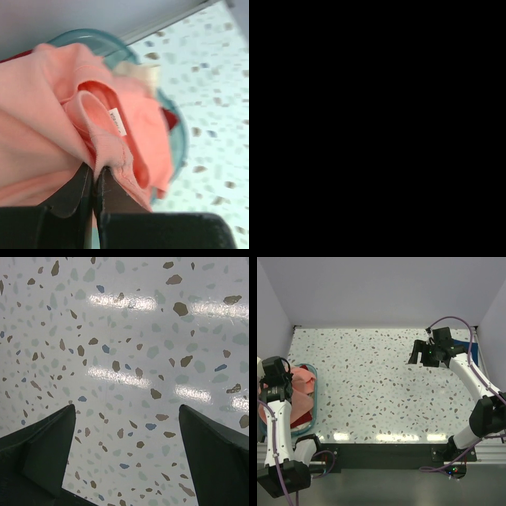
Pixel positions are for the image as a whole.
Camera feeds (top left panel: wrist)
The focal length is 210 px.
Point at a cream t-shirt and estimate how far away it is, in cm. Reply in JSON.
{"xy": [140, 72], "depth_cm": 28.9}
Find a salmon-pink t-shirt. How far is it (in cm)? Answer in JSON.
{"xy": [8, 129], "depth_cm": 14.4}
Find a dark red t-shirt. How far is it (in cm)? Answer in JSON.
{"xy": [170, 119], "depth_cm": 30.0}
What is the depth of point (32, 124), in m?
0.137
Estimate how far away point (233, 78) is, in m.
0.463
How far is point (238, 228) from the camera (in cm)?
41.5
